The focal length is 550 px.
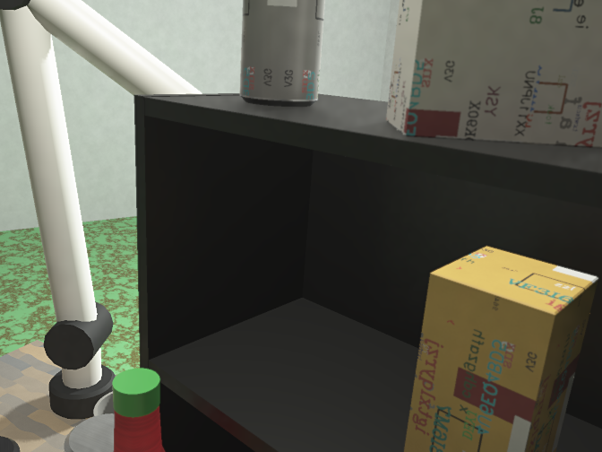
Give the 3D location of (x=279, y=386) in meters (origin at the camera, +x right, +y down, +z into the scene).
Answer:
(-0.016, 0.117, 0.400)

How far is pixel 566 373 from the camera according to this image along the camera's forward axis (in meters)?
0.31

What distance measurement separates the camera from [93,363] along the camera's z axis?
0.67 metres

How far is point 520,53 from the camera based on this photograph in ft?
0.79

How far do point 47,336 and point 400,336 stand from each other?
0.41 meters

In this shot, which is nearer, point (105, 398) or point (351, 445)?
point (351, 445)

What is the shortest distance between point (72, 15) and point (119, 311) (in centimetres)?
223.0

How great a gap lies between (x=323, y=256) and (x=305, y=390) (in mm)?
154

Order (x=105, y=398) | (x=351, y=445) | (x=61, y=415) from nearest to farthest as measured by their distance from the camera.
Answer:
1. (x=351, y=445)
2. (x=105, y=398)
3. (x=61, y=415)

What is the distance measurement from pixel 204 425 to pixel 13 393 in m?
0.36

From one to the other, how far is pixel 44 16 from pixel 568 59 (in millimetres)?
500

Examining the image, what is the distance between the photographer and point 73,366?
0.65 metres

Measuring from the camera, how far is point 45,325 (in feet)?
7.91

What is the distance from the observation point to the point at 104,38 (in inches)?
21.86

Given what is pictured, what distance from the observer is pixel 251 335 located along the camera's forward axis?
469 millimetres

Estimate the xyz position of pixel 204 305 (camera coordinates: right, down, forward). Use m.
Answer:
(-0.079, 0.065, 0.451)

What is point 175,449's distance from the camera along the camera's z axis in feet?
1.53

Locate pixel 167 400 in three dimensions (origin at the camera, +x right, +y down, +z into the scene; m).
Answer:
(-0.109, 0.142, 0.446)

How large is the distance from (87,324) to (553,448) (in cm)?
50.9

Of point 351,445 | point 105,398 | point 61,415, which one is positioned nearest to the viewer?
point 351,445

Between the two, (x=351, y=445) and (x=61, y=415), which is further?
(x=61, y=415)

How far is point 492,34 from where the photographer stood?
23.8 centimetres
